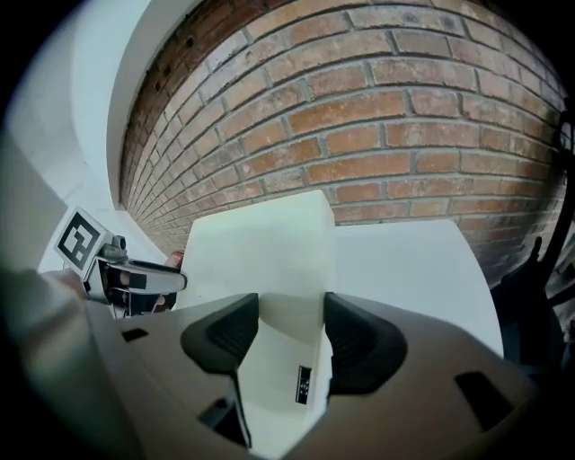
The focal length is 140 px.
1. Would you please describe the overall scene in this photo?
A gripper with two fingers reaches towards a large pale box-like object, which stands in front of a white surface with a brick wall behind. On the left, another gripper-like device carrying a square black-and-white marker is next to the same object. A dark object, perhaps a chair or stand, is partly visible at the right edge.
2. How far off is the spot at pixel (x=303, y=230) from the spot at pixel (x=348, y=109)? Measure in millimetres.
254
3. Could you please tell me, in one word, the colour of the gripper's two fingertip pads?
Black
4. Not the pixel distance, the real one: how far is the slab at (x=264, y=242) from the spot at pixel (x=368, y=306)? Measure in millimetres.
98
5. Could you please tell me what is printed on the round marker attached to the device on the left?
The marker is actually square, and it has a black-and-white blocky pattern.
